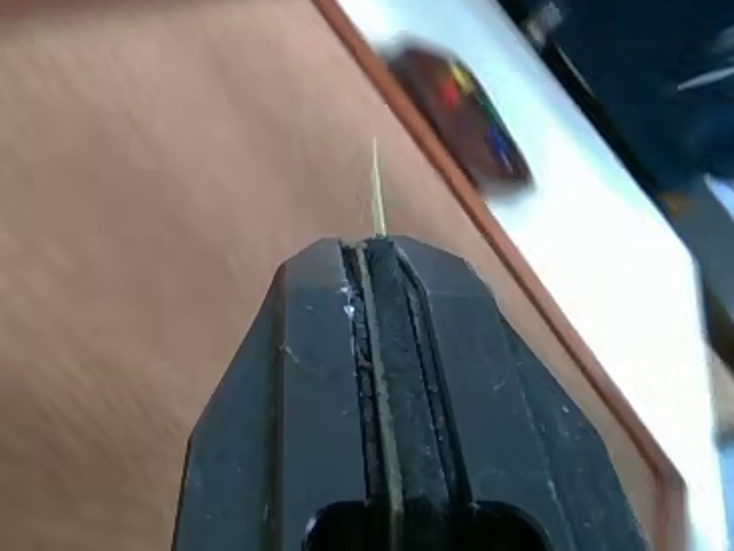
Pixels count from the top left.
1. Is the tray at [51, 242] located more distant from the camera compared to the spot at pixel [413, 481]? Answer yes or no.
Yes.
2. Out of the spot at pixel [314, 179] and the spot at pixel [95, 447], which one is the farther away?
The spot at pixel [314, 179].
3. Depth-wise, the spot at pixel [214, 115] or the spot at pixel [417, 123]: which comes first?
Going with the spot at pixel [214, 115].
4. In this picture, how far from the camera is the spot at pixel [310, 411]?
I'd say 6.4 cm.
